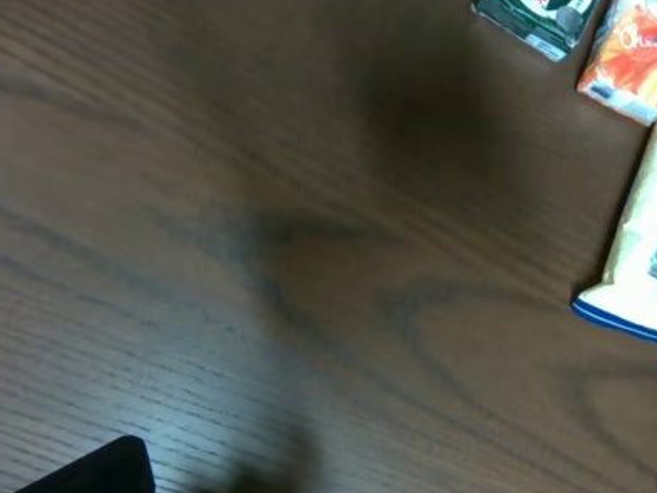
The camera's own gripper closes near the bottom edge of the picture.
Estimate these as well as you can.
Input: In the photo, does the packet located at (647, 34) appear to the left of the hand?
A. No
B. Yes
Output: A.
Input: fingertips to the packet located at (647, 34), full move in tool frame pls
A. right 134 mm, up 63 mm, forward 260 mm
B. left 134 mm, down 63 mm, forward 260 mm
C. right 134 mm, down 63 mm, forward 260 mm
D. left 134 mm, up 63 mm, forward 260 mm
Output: A.
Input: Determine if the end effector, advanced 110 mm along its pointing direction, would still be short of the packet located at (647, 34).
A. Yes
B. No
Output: A.
